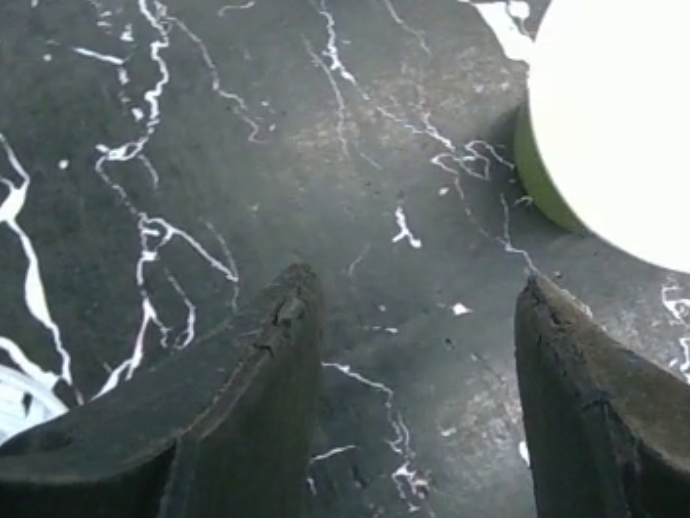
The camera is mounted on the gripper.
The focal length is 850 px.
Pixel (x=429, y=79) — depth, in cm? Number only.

30.7

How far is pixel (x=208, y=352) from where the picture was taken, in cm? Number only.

10.7

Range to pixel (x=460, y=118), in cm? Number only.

30.6

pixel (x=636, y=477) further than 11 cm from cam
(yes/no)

No

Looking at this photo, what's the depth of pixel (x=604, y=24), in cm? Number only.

19.6

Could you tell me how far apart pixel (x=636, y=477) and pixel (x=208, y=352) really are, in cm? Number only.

5.7

